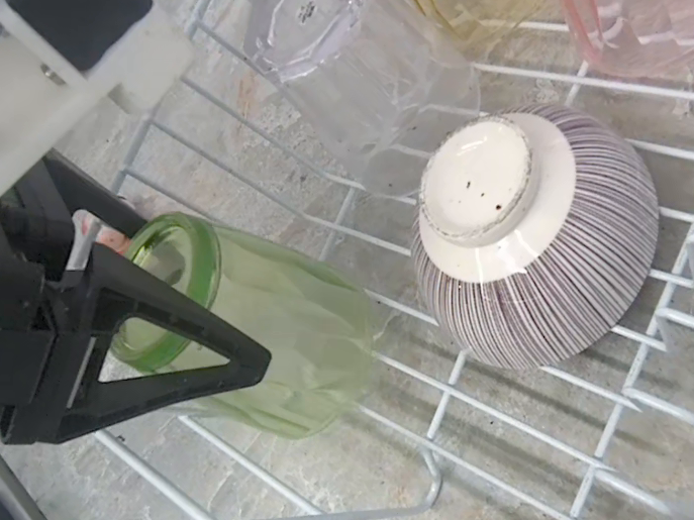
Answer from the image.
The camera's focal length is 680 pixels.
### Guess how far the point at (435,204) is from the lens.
10.6 inches

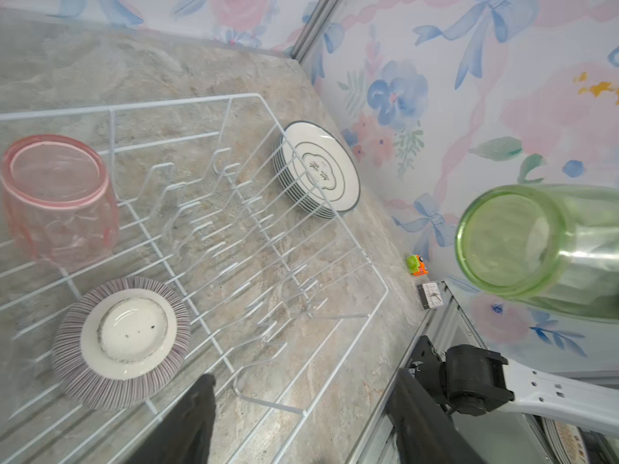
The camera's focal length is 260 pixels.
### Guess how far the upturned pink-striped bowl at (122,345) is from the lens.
8.0 inches

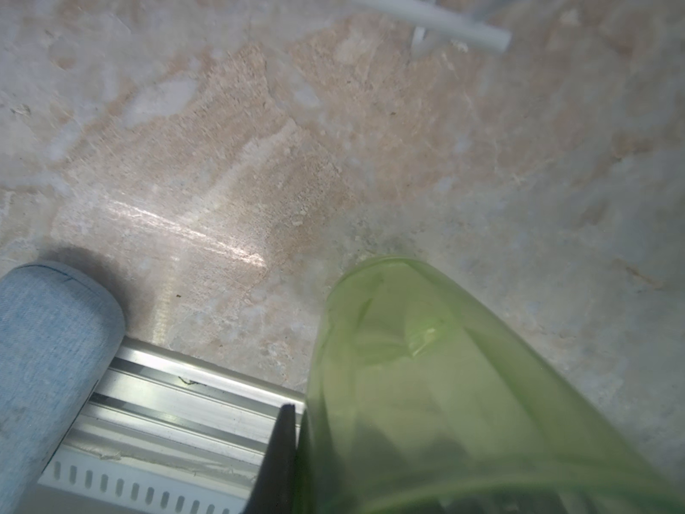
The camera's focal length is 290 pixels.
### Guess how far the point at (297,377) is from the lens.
6.7 inches

